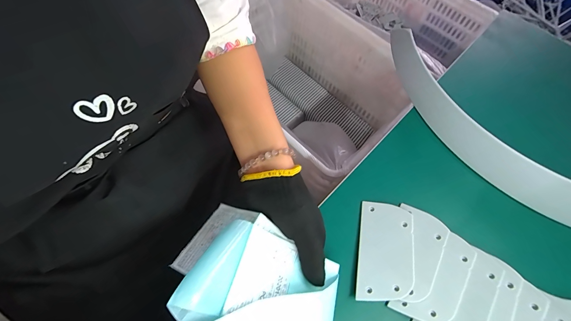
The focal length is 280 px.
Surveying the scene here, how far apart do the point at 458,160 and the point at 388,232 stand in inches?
6.69

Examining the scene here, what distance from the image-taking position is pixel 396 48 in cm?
49.0

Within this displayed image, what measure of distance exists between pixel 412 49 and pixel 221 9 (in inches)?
12.67

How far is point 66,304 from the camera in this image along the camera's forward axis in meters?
0.320

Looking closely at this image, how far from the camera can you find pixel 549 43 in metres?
0.525

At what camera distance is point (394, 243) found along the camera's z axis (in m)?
0.343

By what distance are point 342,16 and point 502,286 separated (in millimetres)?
682

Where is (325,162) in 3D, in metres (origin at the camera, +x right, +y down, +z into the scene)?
(0.083, 0.005, 0.572)

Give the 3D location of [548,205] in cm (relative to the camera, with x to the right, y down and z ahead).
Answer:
(35.6, 6.2, 37.4)

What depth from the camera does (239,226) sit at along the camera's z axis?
0.857 ft

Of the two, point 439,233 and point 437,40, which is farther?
point 437,40

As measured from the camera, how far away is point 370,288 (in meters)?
0.320

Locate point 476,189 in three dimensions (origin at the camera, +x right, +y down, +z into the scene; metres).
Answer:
(0.284, 0.043, 0.410)

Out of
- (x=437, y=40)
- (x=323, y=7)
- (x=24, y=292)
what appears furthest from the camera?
(x=437, y=40)

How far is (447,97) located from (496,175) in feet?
0.429

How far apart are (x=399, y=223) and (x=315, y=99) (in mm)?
668

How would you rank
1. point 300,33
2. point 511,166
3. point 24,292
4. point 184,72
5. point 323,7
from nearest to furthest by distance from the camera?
1. point 184,72
2. point 24,292
3. point 511,166
4. point 323,7
5. point 300,33

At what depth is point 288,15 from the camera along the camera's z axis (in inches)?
34.70

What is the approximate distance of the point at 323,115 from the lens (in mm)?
944

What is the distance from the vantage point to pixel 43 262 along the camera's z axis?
0.302m

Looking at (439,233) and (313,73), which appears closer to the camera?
(439,233)

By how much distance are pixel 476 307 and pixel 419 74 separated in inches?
12.97

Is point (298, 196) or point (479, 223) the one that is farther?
point (479, 223)
